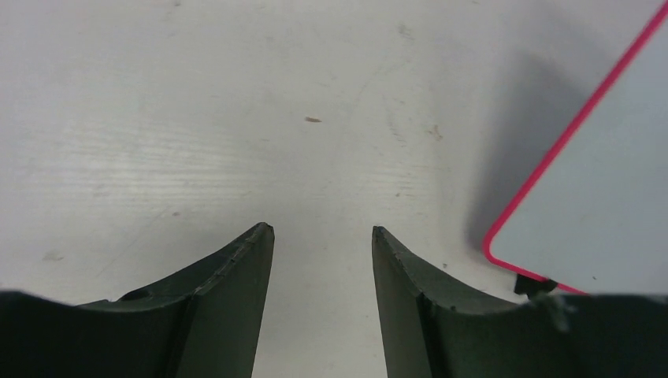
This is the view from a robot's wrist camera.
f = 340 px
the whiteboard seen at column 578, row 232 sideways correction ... right by 0.239 meters
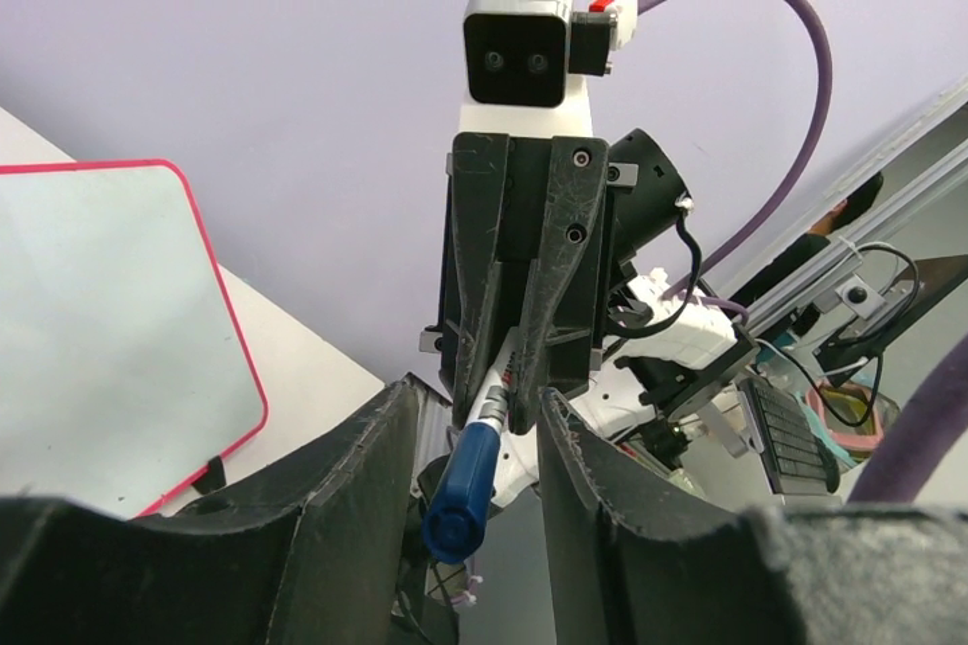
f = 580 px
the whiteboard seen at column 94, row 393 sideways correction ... left by 0.301 meters
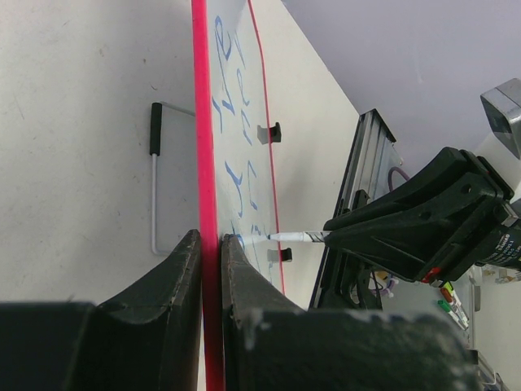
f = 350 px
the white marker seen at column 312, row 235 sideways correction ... right by 0.080 meters
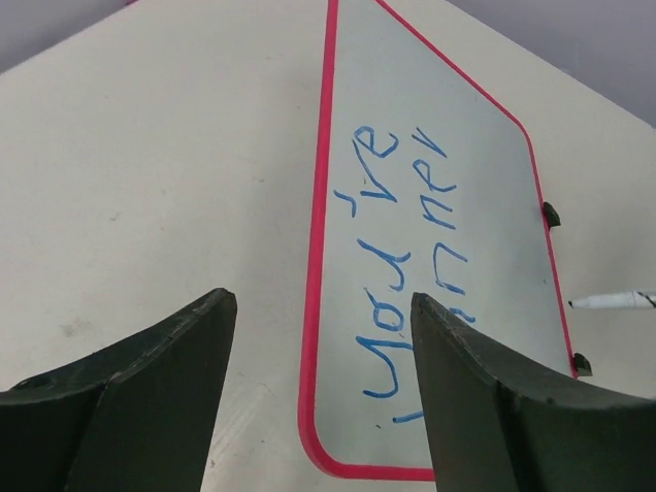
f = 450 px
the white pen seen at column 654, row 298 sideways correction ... right by 0.166 meters
